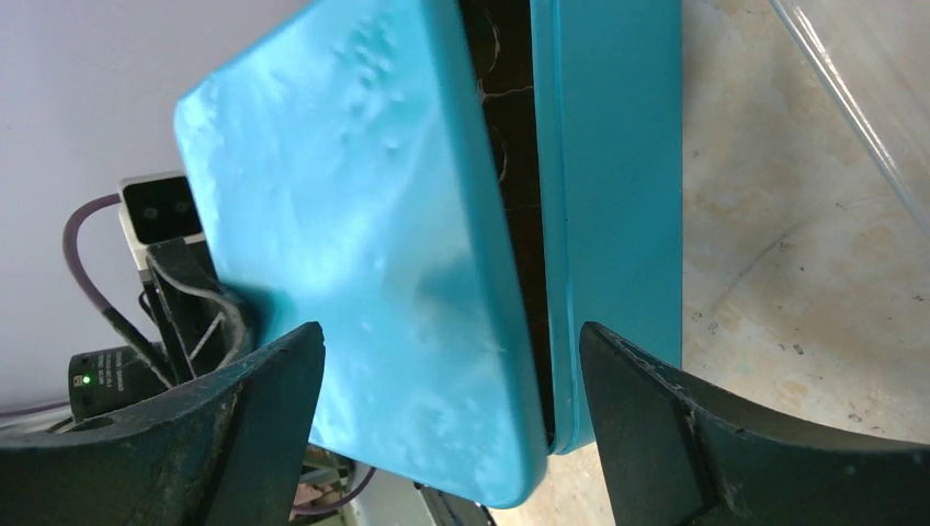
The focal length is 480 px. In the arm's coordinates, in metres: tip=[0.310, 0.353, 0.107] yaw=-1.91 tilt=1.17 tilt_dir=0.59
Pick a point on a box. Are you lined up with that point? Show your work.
Box: at (614, 166)
Where the gripper would land if lowered vertically: (459, 330)
Offset right in the picture ≈ 0.009 m
Offset up in the picture ≈ 0.050 m
Picture right, in the arm's axes = (cos(yaw), sin(yaw)) = (cos(-1.91), sin(-1.91)) = (-0.333, -0.943)
Picture up, in the arm's axes = (-sin(yaw), cos(yaw)) = (0.943, -0.333)
Move = offset right × picture right + offset up × picture up = 0.009 × (-0.333, -0.943) + 0.050 × (0.943, -0.333) = (0.044, -0.025) m
New position = tip + move = (0.310, 0.353) + (0.044, -0.025) = (0.354, 0.328) m
Distance to move = √(0.044² + (-0.025)²) = 0.051 m
Lined up (within 0.02 m)? 0.051 ≥ 0.02, so no
